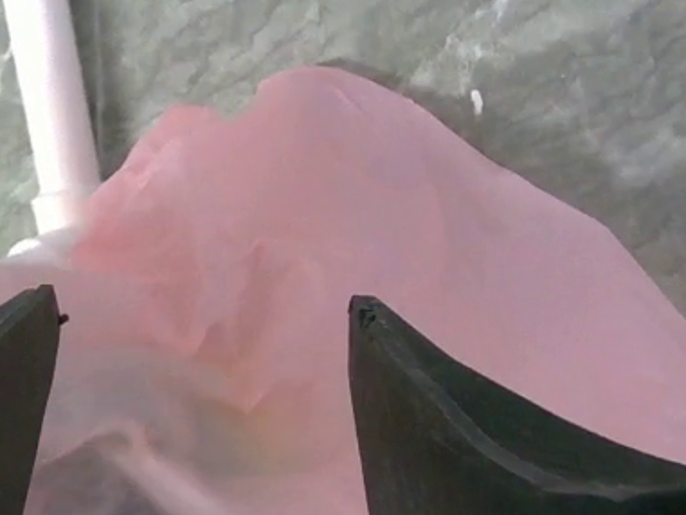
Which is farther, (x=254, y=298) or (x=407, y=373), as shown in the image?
(x=254, y=298)

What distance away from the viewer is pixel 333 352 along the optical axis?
0.258 metres

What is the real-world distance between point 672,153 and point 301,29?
0.128m

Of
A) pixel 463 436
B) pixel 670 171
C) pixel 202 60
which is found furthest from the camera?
pixel 202 60

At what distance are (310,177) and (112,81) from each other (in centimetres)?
10.6

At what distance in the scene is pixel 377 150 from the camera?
0.266m

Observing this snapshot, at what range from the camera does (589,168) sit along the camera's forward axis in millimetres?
258

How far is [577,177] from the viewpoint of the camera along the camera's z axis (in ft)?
0.853

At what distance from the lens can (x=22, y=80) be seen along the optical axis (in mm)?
293

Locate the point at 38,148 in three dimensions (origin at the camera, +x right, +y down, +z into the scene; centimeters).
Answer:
(-12.2, -4.3, 29.7)

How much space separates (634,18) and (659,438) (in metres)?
0.125

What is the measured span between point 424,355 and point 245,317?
0.498 ft

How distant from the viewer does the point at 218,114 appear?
295 mm

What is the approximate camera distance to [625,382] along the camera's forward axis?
25.0 centimetres

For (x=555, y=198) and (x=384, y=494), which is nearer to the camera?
(x=384, y=494)

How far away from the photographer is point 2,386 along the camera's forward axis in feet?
0.364

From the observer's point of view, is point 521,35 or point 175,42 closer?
point 521,35

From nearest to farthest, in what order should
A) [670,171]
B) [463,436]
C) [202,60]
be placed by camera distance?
[463,436] < [670,171] < [202,60]

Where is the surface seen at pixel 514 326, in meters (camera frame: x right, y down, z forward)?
(0.052, 0.021, 0.258)

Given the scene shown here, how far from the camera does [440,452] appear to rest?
0.087 meters

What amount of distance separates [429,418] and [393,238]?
172 millimetres

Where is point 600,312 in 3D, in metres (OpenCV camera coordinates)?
(0.076, 0.016, 0.251)
